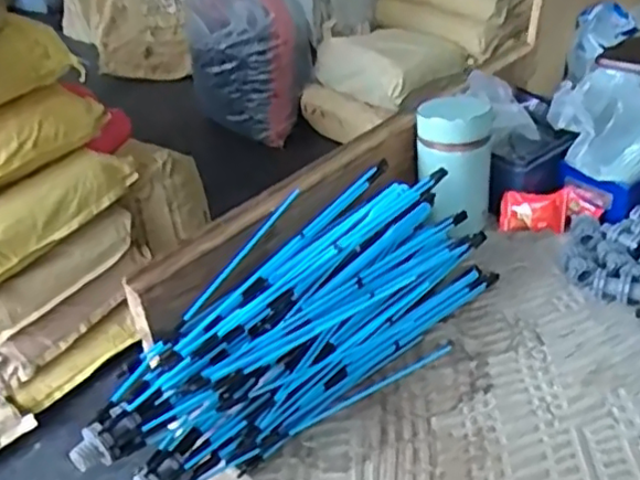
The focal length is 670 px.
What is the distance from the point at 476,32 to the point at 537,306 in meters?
1.966

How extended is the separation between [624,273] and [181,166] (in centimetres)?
129.9

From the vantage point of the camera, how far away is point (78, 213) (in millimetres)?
1440

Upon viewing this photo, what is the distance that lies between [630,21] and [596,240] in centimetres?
45.6

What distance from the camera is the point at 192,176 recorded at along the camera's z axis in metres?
1.734

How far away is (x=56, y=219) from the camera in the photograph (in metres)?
1.402

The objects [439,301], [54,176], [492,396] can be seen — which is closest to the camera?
[492,396]

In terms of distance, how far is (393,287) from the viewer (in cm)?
48.8

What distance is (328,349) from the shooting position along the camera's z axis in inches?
17.75

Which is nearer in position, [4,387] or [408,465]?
[408,465]

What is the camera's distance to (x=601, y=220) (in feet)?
1.921

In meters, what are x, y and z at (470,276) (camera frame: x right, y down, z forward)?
(0.121, 0.029, 0.536)

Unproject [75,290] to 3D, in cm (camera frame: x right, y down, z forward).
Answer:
(-51.5, 10.7, 145.0)

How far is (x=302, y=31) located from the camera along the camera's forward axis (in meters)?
2.384

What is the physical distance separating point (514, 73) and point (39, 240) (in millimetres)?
1040

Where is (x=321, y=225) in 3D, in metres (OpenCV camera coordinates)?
(0.001, -0.011, 0.498)

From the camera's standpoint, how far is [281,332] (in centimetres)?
42.9

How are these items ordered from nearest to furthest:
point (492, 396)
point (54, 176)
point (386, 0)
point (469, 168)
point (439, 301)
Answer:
point (492, 396) < point (439, 301) < point (469, 168) < point (54, 176) < point (386, 0)

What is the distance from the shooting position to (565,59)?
2.628ft

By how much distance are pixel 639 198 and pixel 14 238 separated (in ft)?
3.682

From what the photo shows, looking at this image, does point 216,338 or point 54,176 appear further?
point 54,176

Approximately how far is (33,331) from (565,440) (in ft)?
4.050

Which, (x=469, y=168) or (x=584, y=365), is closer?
(x=584, y=365)
